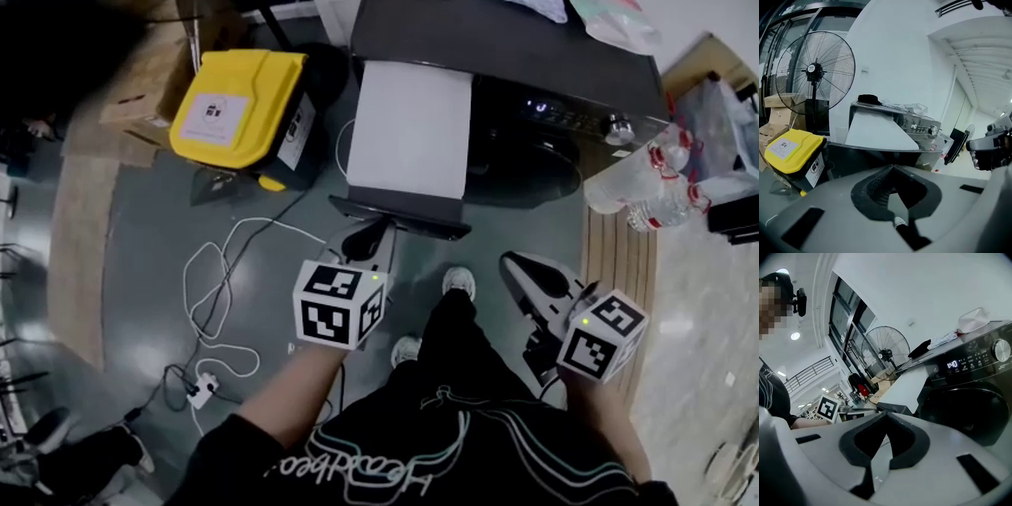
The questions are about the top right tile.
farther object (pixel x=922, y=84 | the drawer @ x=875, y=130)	Pixel x=922, y=84
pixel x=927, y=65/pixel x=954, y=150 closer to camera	Pixel x=927, y=65
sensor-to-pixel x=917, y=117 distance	367 millimetres
